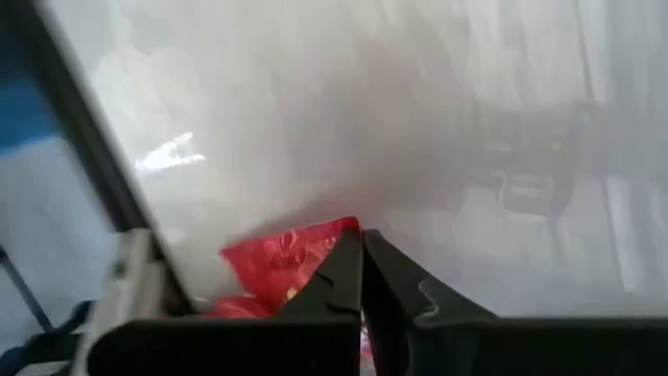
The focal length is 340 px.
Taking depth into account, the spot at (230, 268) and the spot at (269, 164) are 58 mm apart.
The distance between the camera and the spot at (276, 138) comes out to 131 mm.
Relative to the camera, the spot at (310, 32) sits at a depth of 114 mm.
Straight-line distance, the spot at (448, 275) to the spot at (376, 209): 40 mm.
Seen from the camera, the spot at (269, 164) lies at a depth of 136 mm.
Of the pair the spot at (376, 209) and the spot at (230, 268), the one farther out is the spot at (230, 268).
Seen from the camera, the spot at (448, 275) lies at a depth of 135 mm.
